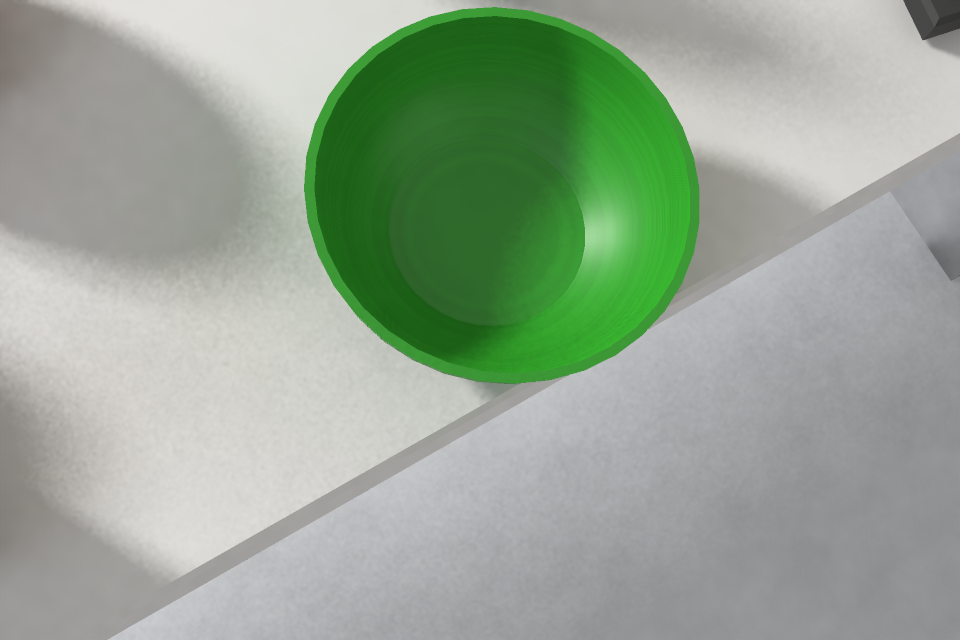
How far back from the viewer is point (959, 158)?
1.17 meters

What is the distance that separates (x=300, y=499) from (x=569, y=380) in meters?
0.72

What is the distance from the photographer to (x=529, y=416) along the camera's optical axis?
118.3 cm

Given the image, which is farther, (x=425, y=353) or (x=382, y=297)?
(x=382, y=297)

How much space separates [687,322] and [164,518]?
2.594 ft

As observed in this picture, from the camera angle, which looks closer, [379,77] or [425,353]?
[425,353]

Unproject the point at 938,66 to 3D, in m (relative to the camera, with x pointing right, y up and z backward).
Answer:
(0.158, 0.087, -0.550)

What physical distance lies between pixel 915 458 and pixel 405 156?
0.81m

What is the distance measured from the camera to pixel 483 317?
1.635 ft

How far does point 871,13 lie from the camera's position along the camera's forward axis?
552 mm

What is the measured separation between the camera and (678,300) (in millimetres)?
515

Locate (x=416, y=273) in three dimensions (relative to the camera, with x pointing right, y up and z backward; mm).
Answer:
(-20, 15, -499)

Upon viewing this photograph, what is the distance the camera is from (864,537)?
3.908 feet

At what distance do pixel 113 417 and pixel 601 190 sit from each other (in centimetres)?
16.7

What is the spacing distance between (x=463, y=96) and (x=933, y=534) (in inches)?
31.75

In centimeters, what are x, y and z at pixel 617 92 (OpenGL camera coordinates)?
(4.3, 7.1, -49.7)

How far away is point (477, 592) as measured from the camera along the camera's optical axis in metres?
1.14

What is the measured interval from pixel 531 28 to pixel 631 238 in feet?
0.24

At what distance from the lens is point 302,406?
487mm

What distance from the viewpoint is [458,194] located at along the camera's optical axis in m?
0.51

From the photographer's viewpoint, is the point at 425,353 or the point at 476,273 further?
the point at 476,273
